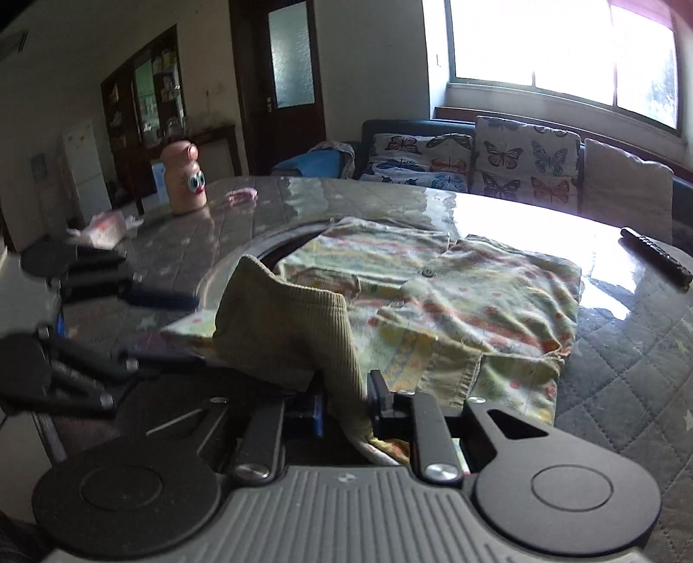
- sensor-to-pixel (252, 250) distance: 41.9 cm
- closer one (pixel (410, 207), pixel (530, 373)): pixel (530, 373)
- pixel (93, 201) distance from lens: 323.4 cm
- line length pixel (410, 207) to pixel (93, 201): 464.9 cm
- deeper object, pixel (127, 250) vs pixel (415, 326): pixel (127, 250)
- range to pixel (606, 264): 32.9 cm
